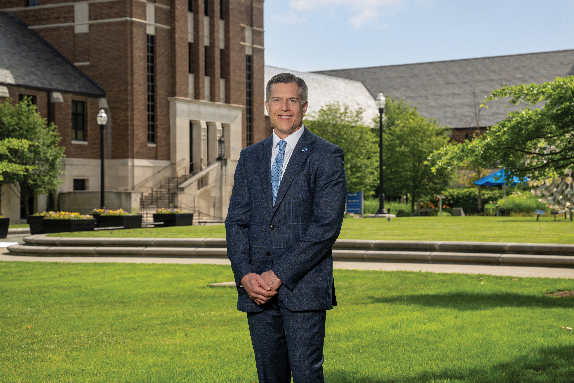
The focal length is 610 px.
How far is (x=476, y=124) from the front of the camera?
55.8 metres

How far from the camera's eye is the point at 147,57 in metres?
37.8

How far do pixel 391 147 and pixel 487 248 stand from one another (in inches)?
1228

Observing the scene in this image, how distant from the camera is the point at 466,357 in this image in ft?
18.6

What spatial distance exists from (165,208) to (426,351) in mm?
30802

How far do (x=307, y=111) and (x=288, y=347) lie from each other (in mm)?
46056

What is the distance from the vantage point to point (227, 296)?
9.28 meters

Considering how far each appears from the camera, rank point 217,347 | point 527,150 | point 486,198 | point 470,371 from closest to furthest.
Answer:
point 470,371 < point 217,347 < point 527,150 < point 486,198

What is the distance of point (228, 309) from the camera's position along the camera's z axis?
8.24 meters

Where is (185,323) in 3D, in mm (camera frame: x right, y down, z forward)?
(-1243, 1616, 7438)

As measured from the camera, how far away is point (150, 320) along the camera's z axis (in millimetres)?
7609

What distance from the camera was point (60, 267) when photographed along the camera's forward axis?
13289 millimetres

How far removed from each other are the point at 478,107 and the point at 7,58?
132ft

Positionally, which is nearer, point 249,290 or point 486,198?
point 249,290

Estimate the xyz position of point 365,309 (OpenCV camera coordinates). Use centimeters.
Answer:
(104, 156, 805)

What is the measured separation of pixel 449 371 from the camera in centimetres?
526

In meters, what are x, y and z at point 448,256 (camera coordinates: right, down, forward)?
(3.49, 1.40, 13.16)

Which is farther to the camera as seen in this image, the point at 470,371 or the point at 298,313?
the point at 470,371

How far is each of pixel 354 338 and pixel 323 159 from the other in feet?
11.3

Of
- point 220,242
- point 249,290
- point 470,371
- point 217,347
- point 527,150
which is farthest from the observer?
point 220,242

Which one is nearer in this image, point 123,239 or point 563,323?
point 563,323

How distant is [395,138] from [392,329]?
3816cm

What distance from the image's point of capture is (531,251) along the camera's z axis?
12.8 meters
